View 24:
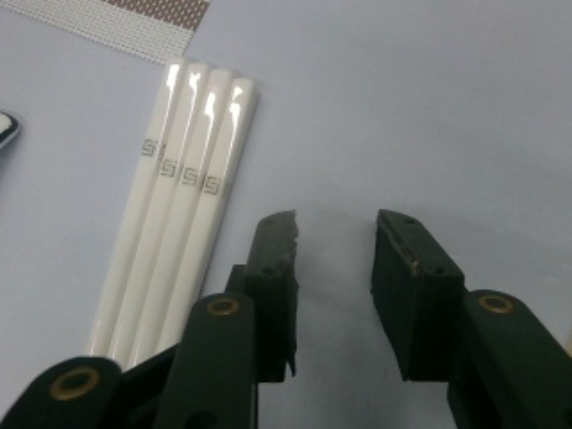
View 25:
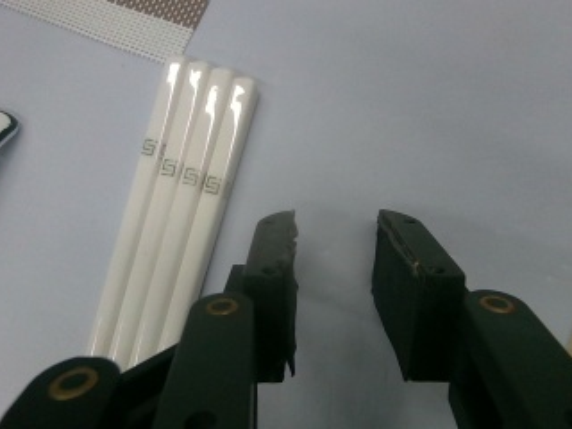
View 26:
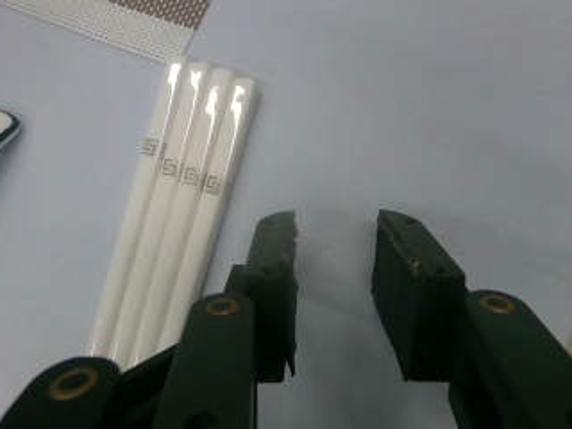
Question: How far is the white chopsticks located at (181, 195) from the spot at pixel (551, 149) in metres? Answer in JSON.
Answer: {"result_m": 0.11}

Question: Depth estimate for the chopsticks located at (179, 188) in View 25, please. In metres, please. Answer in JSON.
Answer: {"result_m": 0.11}

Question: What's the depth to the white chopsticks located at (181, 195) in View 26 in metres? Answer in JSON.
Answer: {"result_m": 0.11}

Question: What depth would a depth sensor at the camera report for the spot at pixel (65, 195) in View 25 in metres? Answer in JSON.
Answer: {"result_m": 0.13}

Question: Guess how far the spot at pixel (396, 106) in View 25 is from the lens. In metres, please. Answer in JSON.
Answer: {"result_m": 0.11}

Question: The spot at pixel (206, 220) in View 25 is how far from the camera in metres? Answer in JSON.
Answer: {"result_m": 0.11}

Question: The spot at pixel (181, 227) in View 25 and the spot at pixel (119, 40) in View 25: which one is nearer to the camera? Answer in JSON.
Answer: {"result": "spot at pixel (181, 227) in View 25"}

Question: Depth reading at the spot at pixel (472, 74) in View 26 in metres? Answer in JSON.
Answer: {"result_m": 0.11}

